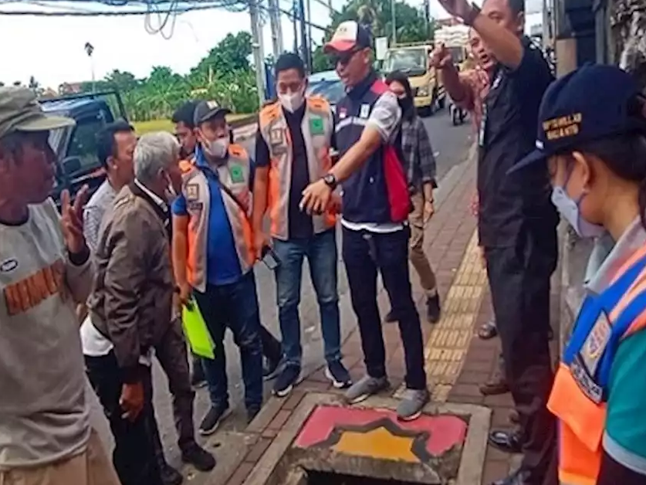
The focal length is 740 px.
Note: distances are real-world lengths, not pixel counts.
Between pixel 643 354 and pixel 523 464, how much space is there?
2107mm

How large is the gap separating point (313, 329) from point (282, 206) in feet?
6.03

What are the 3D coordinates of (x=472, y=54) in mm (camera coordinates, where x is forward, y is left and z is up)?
(3735, -745, 939)

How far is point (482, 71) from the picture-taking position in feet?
11.7

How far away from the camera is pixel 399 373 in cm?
453

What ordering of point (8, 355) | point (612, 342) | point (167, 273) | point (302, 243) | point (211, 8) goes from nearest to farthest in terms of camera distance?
point (612, 342) → point (8, 355) → point (167, 273) → point (302, 243) → point (211, 8)

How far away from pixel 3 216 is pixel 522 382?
2.10 m

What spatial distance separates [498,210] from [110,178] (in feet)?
6.86

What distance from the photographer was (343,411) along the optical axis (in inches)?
157

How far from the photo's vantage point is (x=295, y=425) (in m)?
3.89

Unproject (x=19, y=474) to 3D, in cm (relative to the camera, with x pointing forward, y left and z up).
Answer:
(225, 94, -72)

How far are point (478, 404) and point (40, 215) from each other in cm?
256

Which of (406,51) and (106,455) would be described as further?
(406,51)

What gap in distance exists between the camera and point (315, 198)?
330 cm

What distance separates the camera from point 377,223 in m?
3.85

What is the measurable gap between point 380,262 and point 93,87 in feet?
55.8

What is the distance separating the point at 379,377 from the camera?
4.19 metres

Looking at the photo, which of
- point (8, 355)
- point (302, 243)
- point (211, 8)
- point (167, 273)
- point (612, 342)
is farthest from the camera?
point (211, 8)

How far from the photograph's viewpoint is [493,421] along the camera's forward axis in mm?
3816

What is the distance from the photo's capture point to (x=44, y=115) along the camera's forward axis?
91.9 inches

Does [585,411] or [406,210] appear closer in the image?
[585,411]

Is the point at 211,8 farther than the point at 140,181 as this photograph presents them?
Yes

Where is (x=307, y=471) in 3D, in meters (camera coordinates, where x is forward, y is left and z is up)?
(3.56, 0.08, -1.09)
